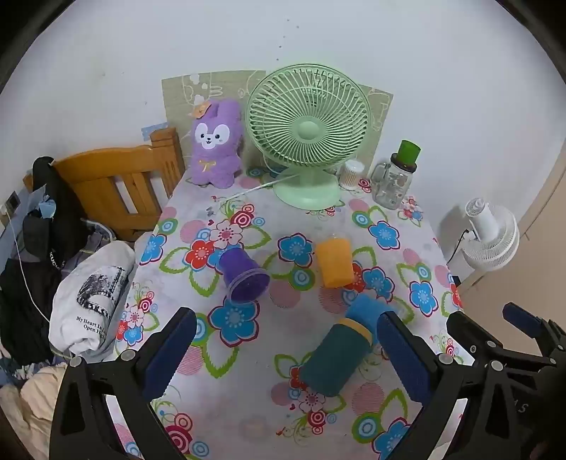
From the viewpoint of this photo, the orange cup @ (334, 262) is 35.7 cm away.
The Euclidean distance from the cotton-swab jar @ (350, 173) to the green desk fan @ (305, 134) measures 25.6 cm.
The direct distance between the flowered tablecloth @ (247, 406) and the spot at pixel (426, 106) works out to 78.9 cm.
distance from the purple cup @ (244, 276) to the spot at pixel (422, 279) is roughly 37.8 cm
Of the flowered tablecloth @ (247, 406) and the purple plush rabbit @ (215, 141), the one nearer the lens is the flowered tablecloth.
The distance from the camera to the blue cup @ (368, 312) comes out to 30.0 cm.
How much farther the spot at pixel (420, 160) is than the green desk fan @ (305, 134) from the camera: 24.3 cm.
The estimated depth of the purple cup @ (244, 276) from the camera is 30.4 cm.
